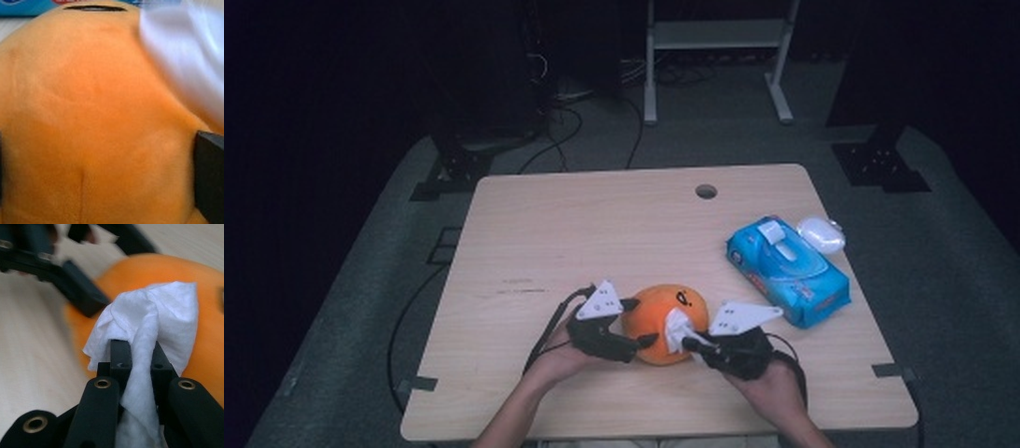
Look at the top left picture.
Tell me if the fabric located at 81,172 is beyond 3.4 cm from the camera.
Yes.
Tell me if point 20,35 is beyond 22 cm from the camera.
No.
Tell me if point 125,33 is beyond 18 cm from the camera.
No.
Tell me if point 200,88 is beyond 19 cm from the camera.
No.
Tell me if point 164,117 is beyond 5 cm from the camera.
Yes.
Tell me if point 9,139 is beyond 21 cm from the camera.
No.
